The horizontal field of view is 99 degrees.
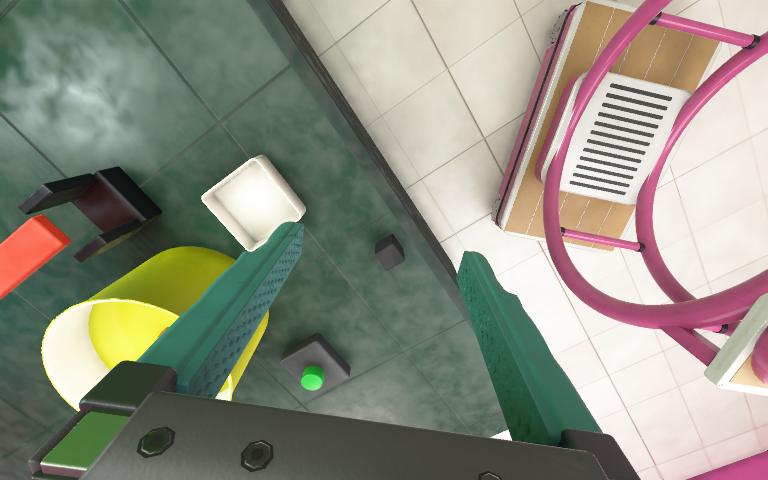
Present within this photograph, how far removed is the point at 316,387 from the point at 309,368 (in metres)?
0.040

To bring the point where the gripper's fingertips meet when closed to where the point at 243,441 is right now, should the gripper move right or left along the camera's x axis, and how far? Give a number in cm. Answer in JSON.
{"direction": "left", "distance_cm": 2.1}

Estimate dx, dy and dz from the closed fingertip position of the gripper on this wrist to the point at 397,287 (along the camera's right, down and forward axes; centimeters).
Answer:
(2.8, 8.8, 48.0)

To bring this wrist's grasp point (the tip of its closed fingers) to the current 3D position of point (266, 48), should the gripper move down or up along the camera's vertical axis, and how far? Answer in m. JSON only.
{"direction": "up", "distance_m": 0.293}

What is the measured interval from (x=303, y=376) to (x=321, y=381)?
1.47 inches

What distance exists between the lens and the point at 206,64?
19.66 inches

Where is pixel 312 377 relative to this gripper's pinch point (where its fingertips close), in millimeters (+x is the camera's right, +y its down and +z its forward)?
(-141, 267, 484)

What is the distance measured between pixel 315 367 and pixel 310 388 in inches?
1.62

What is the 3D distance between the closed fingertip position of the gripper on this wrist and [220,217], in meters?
0.470

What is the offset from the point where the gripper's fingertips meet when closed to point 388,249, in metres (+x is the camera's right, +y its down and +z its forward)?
(0.009, 0.010, 0.394)

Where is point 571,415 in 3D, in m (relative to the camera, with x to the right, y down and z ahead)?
(0.045, 0.043, 0.080)

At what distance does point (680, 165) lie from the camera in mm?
1375

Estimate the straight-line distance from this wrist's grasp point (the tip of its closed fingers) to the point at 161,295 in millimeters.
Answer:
439

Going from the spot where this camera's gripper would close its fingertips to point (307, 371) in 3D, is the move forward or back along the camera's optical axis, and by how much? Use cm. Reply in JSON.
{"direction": "forward", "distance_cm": 49.3}

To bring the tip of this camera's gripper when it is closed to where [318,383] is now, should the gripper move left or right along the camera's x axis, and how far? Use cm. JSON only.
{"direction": "left", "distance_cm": 13.0}

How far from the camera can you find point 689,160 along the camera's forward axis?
4.484 feet

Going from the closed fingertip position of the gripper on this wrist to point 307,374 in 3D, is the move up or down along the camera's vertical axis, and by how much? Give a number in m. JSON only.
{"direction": "down", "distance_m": 0.262}

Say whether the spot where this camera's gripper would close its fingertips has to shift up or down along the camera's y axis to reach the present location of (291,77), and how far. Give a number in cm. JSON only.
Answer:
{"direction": "up", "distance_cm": 25.7}

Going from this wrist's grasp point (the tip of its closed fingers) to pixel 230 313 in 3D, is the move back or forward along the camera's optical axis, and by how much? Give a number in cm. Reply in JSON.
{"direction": "back", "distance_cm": 7.4}

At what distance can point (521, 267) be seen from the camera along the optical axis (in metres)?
1.552
